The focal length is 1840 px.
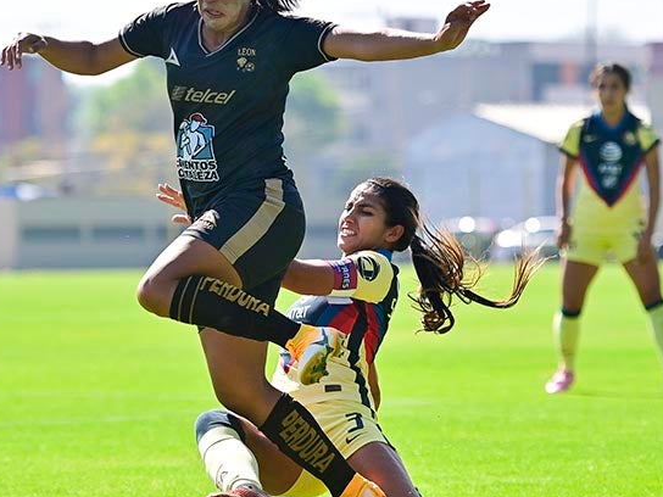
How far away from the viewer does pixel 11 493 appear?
27.1ft

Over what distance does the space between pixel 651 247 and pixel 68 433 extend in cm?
497

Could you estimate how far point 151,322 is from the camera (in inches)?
1043

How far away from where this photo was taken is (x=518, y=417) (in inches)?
460

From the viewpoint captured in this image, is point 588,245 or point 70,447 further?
point 588,245

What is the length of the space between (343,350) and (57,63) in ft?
5.50

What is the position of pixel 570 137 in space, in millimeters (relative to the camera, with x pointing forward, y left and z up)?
(14051, -1829, 852)

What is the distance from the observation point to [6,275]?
59.5 meters

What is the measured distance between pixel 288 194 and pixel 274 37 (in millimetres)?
573

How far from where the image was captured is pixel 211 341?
659 centimetres

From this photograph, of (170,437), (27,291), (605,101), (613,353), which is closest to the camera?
(170,437)

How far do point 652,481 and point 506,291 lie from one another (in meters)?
22.4

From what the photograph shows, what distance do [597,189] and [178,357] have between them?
6163 millimetres

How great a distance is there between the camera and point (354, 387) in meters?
7.02

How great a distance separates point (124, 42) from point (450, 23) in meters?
1.57

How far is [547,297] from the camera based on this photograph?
34238 millimetres

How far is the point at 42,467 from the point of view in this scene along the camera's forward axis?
30.6 ft

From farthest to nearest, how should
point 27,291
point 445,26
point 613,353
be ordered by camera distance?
1. point 27,291
2. point 613,353
3. point 445,26

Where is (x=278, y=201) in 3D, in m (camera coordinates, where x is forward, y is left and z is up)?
(6.65, 0.19, 0.17)

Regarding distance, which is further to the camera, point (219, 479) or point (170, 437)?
point (170, 437)

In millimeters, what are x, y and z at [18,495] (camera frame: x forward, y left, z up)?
(8221, 1396, -1102)

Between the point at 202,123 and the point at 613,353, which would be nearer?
the point at 202,123

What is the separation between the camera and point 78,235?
3106 inches
